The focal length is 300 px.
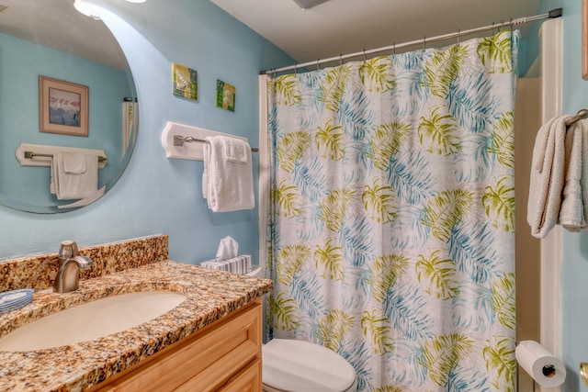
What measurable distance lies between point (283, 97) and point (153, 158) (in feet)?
3.05

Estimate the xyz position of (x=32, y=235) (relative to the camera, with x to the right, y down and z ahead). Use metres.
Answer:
(-0.80, 0.12, 0.91)

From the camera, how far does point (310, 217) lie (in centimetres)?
180

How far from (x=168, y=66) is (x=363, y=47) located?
143cm

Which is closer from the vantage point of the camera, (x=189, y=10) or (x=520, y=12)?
(x=189, y=10)

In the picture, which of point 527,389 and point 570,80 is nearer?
point 570,80

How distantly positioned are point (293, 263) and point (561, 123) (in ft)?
4.60

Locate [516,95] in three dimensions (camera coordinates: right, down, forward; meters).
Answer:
(1.11, -0.50, 1.49)

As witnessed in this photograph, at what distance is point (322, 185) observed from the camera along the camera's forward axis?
5.74 feet

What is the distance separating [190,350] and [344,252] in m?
1.12

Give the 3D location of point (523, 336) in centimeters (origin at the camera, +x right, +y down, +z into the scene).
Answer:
(116, 71, 151)

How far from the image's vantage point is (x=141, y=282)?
967 mm

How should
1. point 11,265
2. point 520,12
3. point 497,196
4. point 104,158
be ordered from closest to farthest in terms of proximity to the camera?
point 11,265
point 104,158
point 497,196
point 520,12

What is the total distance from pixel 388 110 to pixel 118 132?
4.12 ft

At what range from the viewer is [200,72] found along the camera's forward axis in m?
1.48

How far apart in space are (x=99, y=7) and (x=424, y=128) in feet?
4.80

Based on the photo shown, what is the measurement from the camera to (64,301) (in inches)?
32.3

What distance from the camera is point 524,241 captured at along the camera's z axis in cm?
152

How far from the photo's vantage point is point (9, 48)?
2.83ft

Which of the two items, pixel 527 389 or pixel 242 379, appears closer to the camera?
pixel 242 379

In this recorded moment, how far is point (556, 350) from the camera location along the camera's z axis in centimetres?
124

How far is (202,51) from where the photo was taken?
1.50m

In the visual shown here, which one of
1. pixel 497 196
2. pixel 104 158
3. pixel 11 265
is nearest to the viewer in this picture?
pixel 11 265
